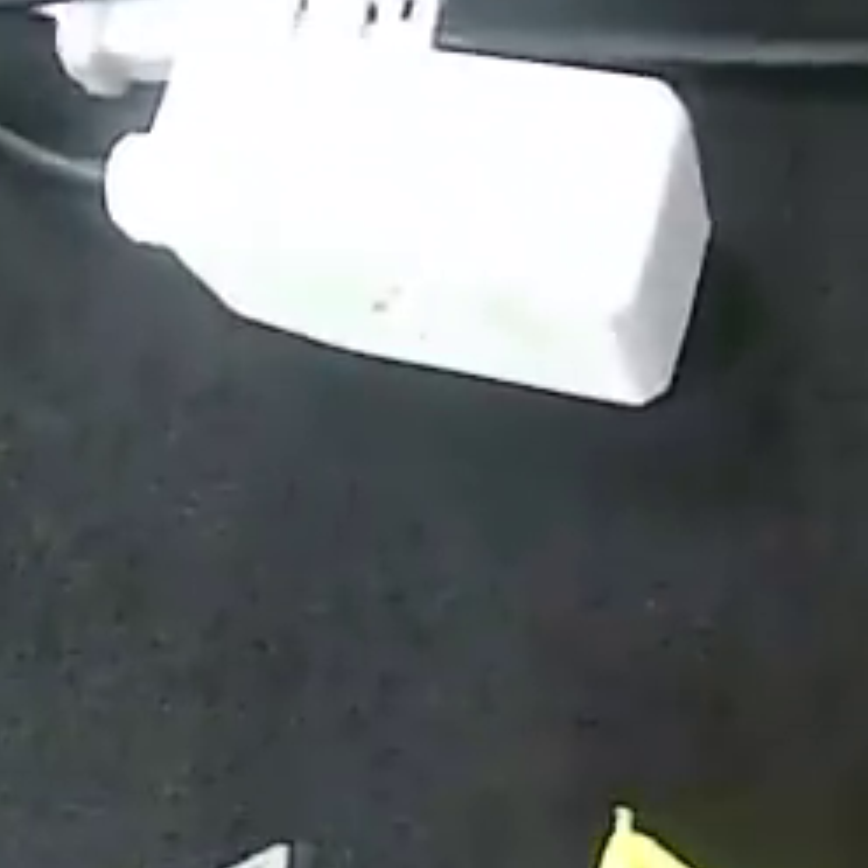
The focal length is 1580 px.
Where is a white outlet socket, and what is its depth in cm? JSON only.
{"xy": [421, 180], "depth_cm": 18.3}
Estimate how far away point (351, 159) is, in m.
0.186
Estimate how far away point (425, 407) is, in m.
0.212
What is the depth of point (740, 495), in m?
0.201
